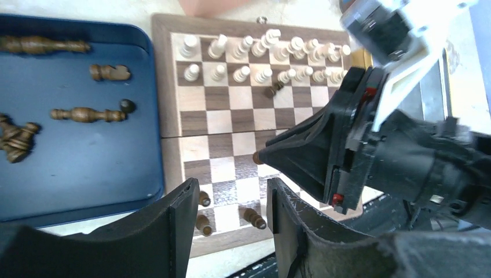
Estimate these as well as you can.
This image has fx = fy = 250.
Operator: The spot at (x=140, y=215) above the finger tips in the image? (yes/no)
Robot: No.
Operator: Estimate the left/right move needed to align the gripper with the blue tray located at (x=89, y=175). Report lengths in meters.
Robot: Left by 0.169 meters.
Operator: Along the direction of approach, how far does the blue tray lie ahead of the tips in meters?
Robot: 0.075 meters.
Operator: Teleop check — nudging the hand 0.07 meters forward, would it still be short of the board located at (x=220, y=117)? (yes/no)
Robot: Yes.
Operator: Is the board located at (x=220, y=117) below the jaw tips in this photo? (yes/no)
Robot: No.
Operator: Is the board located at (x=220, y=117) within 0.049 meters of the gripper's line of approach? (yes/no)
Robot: No.
